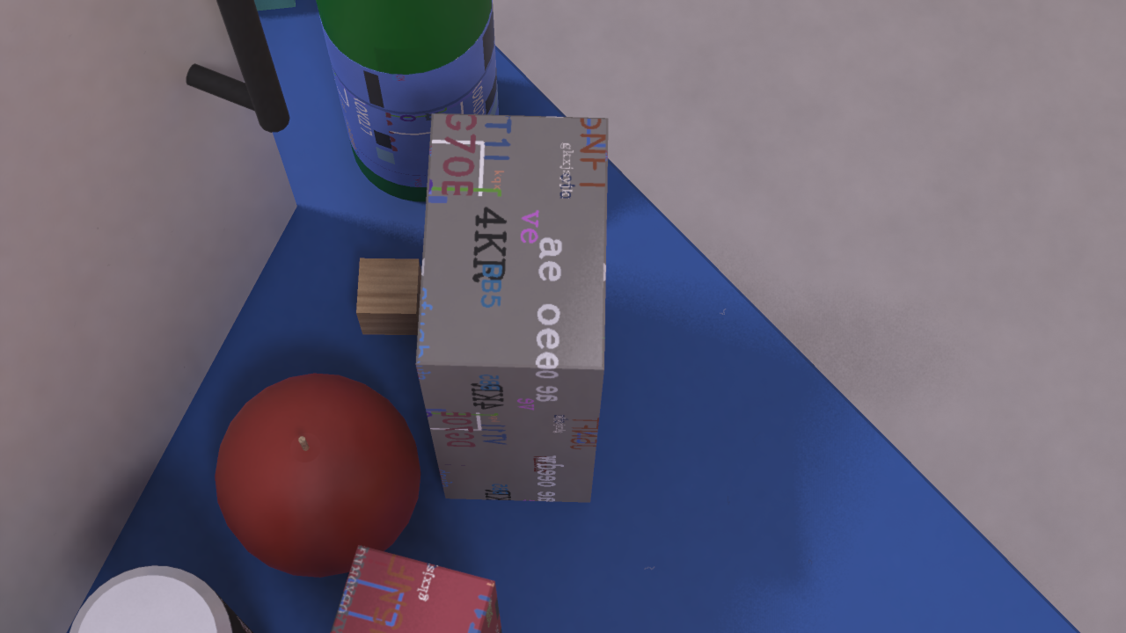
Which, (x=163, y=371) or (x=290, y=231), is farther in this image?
(x=290, y=231)

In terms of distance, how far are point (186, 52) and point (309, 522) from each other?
0.583ft

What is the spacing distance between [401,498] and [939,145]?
102.9 cm

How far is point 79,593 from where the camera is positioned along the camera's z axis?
2.073 ft

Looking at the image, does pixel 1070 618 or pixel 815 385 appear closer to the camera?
pixel 815 385

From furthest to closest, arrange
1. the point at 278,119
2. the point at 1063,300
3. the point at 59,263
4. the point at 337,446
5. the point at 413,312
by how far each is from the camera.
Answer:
the point at 1063,300, the point at 413,312, the point at 337,446, the point at 278,119, the point at 59,263

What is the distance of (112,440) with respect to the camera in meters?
0.603

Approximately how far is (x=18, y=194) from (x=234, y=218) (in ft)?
0.579

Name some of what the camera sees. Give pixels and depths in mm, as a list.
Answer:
- block (389, 296): 666 mm

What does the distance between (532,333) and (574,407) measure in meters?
0.044

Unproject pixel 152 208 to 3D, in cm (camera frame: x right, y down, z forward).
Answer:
(-14.5, -3.8, 55.7)

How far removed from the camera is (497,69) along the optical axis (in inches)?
28.96

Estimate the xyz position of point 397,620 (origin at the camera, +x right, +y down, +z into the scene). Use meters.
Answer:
(-0.047, 0.087, 0.453)

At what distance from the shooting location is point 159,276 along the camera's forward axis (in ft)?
1.924

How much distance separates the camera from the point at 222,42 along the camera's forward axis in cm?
56.0

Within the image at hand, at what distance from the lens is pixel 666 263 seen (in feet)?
2.297

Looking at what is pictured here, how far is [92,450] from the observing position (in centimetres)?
58.9

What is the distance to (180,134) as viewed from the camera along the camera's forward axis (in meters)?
0.556
